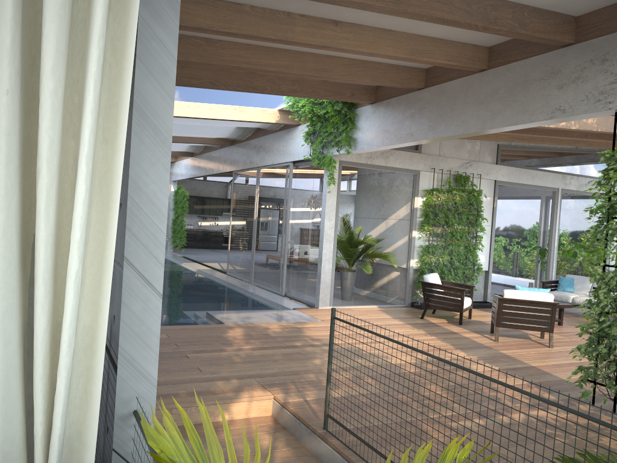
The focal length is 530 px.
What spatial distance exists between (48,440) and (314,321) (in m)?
6.66

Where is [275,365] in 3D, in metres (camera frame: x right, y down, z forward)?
(-0.35, 1.41, 5.63)

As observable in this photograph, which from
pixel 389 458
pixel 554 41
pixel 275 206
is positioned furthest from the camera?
pixel 275 206

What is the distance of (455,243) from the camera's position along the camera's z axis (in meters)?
10.7

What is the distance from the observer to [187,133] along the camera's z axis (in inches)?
500

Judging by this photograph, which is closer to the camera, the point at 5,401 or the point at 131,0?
the point at 5,401

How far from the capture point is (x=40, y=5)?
5.34 feet

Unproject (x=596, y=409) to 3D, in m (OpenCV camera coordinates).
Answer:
(2.63, 1.63, 4.89)

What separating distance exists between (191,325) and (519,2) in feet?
17.9

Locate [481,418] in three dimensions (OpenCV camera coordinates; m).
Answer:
(1.44, 1.56, 4.45)

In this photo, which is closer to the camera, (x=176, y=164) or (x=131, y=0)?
(x=131, y=0)

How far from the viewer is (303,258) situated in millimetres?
10323

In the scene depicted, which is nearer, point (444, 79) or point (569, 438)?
point (569, 438)

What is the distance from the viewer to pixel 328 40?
5.21m

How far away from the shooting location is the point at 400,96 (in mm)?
7576

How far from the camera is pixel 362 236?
9.86m

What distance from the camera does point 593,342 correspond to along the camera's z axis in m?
4.85

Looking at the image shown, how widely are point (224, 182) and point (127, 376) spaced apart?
22847mm

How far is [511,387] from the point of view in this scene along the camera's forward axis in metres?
2.46

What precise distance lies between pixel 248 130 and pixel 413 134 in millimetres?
6307

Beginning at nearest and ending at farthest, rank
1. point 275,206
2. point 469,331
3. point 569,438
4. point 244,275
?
point 569,438 → point 469,331 → point 275,206 → point 244,275

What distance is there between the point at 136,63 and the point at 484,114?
5.09 m

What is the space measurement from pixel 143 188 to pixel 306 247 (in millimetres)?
8418
